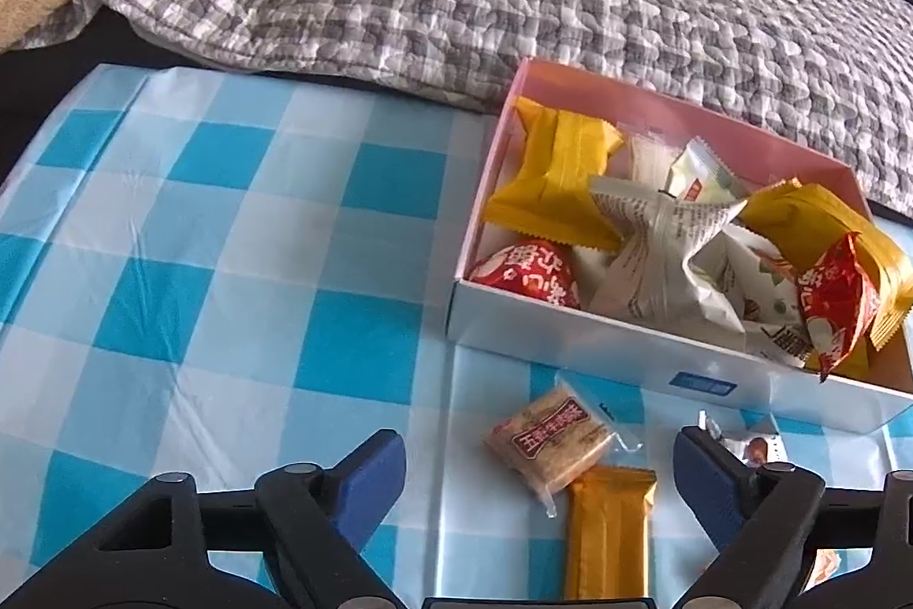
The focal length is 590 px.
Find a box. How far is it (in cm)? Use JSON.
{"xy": [490, 319], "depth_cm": 25.8}
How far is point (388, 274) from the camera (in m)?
0.29
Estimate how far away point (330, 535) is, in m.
0.08
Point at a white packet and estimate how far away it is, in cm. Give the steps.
Location: (651, 284)
Endpoints: (655, 328), (678, 201)
Apparent size = √((678 - 655)² + (328 - 201)²) = 129 px
Actual size ≈ 6.0 cm
Distance = focal length × actual size / apparent size = 590 × 6.0 / 129 = 27.4 cm
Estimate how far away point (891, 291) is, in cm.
27.7
